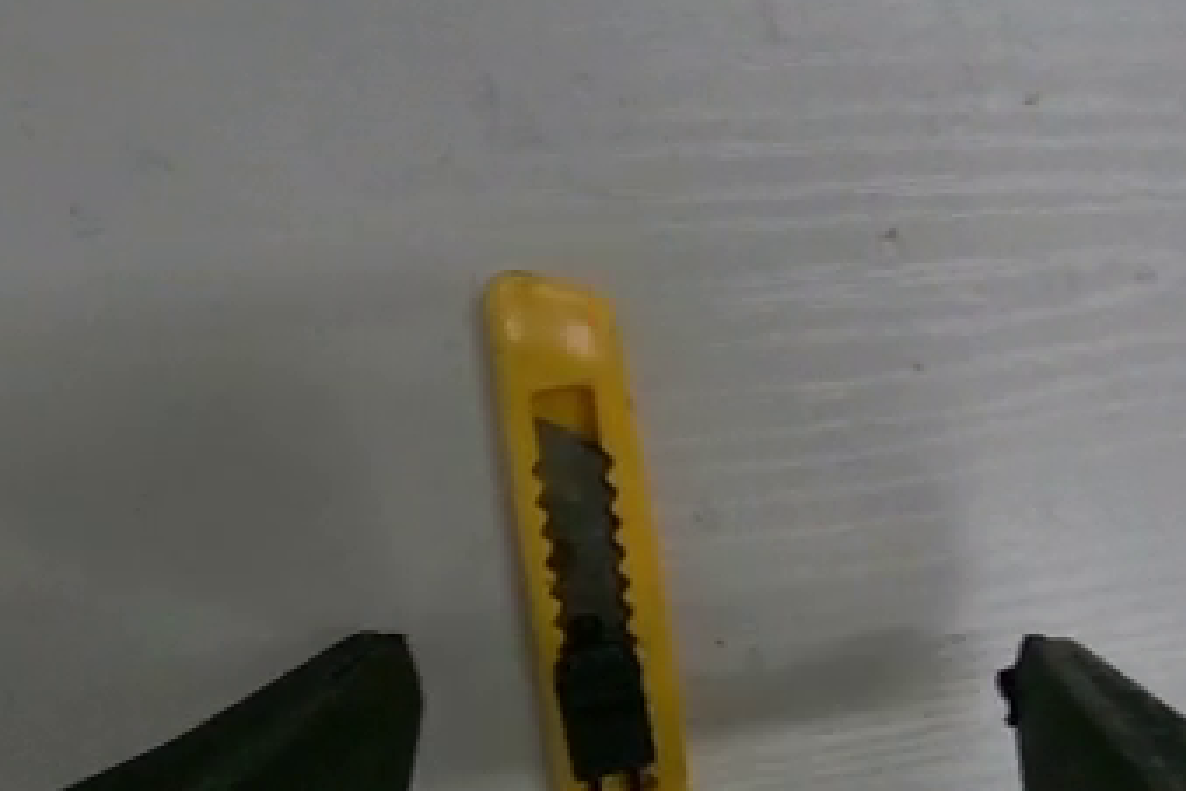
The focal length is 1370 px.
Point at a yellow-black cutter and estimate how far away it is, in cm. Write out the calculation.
Location: (558, 355)
Edge pixels: (544, 700), (676, 682)
Size in the image = √((676 - 544)² + (700 - 682)²) = 133 px
Physical size ≈ 1.5 cm
Depth = focal length × physical size / size in the image = 1370 × 1.5 / 133 = 15.5 cm
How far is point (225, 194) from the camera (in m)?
0.14
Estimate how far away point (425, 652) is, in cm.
15.4
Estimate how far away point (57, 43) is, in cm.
13.1
